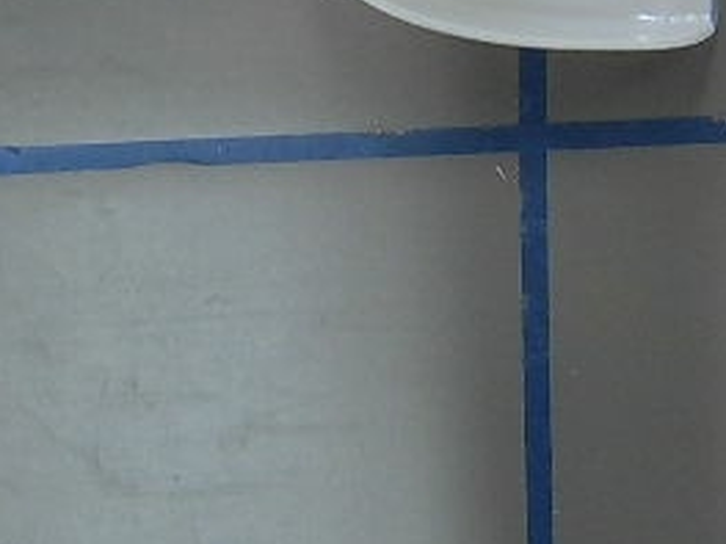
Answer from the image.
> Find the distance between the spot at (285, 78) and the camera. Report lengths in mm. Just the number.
461
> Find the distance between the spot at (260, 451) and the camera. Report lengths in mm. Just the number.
487
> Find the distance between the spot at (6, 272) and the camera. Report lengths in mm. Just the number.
479
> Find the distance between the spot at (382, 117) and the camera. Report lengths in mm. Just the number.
462
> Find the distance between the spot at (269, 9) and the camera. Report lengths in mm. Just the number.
457
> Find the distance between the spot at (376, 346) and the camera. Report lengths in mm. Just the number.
478
